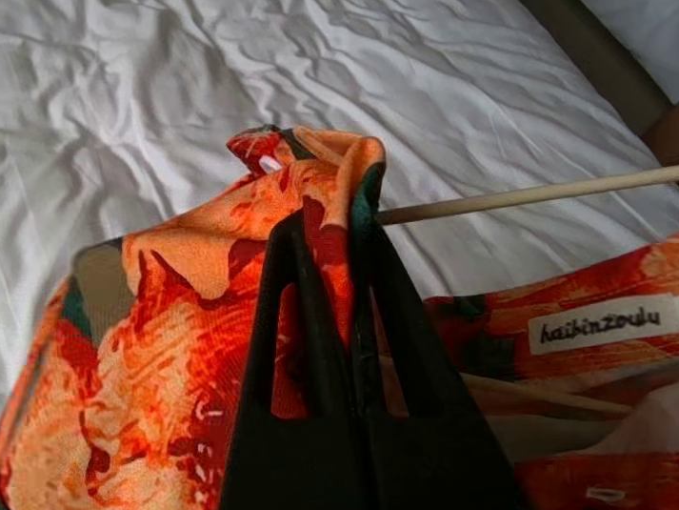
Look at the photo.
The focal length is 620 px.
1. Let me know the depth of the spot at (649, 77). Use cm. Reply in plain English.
The estimated depth of the spot at (649, 77) from the camera is 137.4 cm.
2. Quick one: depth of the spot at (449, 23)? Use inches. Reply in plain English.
The distance between the lens and the spot at (449, 23) is 29.5 in.
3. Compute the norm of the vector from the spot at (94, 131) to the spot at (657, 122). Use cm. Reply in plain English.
As the crow flies, the spot at (94, 131) to the spot at (657, 122) is 111.9 cm.
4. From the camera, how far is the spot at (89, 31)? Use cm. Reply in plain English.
The spot at (89, 31) lies at roughly 57.2 cm from the camera.
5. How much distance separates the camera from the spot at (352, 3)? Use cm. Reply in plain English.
The spot at (352, 3) is at a depth of 71.7 cm.
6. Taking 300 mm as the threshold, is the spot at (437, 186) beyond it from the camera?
yes
